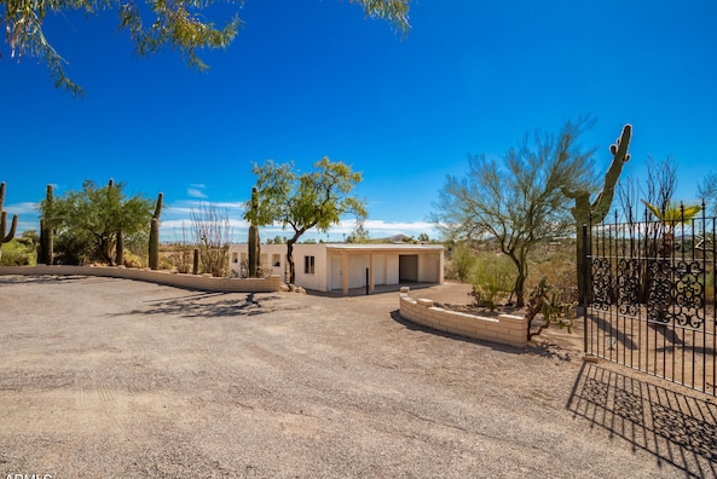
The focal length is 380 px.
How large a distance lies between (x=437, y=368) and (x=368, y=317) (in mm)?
4198

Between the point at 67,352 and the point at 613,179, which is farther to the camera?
the point at 613,179

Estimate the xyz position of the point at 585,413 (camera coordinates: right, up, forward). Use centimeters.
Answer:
(250, -191, 412)

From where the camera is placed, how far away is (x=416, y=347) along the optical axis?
6.74 meters

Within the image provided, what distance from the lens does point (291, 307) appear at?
10.8 m

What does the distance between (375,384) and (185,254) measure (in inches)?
681

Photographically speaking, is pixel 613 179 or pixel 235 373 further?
pixel 613 179

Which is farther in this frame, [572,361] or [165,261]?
[165,261]

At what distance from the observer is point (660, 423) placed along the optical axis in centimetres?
389

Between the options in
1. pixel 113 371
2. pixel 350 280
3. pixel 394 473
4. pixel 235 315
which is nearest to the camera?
pixel 394 473

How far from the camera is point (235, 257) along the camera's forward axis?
24023 mm

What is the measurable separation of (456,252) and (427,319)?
46.1 ft

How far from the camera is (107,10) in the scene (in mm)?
4686

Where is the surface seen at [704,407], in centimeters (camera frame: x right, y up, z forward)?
(401, -195, 436)

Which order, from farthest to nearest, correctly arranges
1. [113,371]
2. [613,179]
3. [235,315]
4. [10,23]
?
[613,179]
[235,315]
[113,371]
[10,23]

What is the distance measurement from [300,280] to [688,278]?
659 inches

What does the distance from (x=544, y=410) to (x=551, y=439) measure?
0.71m

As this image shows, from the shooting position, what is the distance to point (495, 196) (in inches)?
464

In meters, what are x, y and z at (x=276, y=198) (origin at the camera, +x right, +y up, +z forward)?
(-3.27, 1.60, 14.94)

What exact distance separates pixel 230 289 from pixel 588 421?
12.4 meters

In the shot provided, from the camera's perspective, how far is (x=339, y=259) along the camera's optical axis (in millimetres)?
19023

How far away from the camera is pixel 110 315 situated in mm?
9332

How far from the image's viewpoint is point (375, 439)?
3429mm
